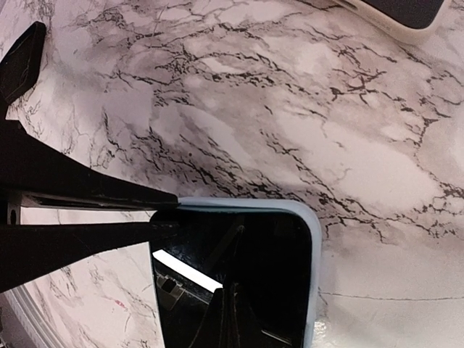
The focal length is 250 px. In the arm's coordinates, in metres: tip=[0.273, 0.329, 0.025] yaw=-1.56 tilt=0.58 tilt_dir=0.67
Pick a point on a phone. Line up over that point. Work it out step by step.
Phone: pixel (409, 21)
Spot straight below the gripper: (242, 282)
Offset right in the picture ~ 0.077 m
Offset up in the picture ~ 0.110 m
Picture right, in the arm's axes = (cos(yaw), sin(yaw)) = (cos(-1.56), sin(-1.56)) = (0.011, -1.000)
Picture up, in the arm's axes = (-sin(yaw), cos(yaw)) = (1.000, 0.011)
Move = offset right * picture right + offset up * picture up = 0.077 * (0.011, -1.000) + 0.110 * (1.000, 0.011) = (0.111, -0.076) m
New position = tip + move = (0.273, 0.329) + (0.111, -0.076) = (0.384, 0.253) m
Length of the move = sqrt(0.111**2 + (-0.076)**2) = 0.135 m
Lined up to begin with (within 0.02 m)? 0.135 >= 0.02, so no
